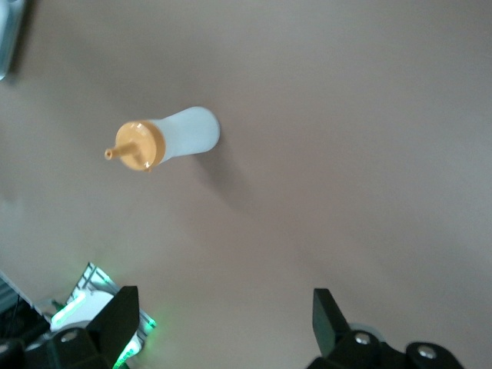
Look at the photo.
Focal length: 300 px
Going 26 cm along the direction the fingers point: short of the bottle still?
Answer:
no
how far left-right is the bottle relative to the hand
A rough figure will do.
Answer:
9 cm left
Which one, up or down in the camera frame, makes the tool point straight at the bottle?
Answer:
up
